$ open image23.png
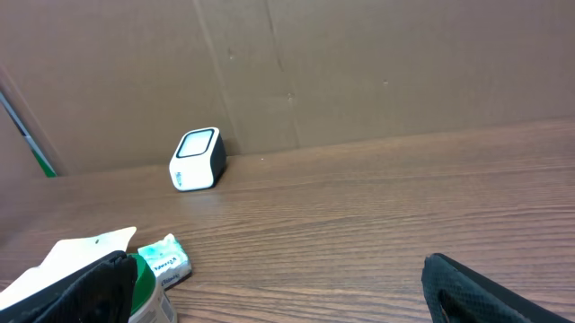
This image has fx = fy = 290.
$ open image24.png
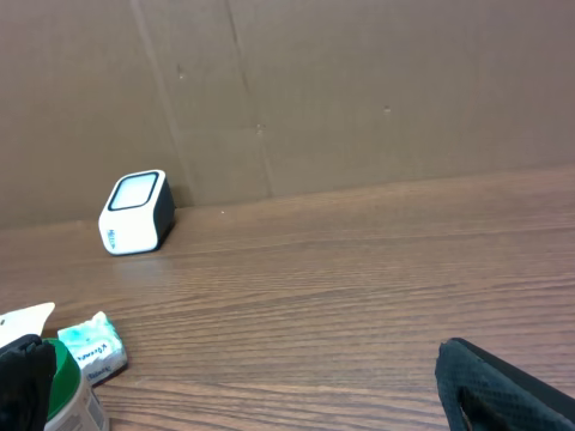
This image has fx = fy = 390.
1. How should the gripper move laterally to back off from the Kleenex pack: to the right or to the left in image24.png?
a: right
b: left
a
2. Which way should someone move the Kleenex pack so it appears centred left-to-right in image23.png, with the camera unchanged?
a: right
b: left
a
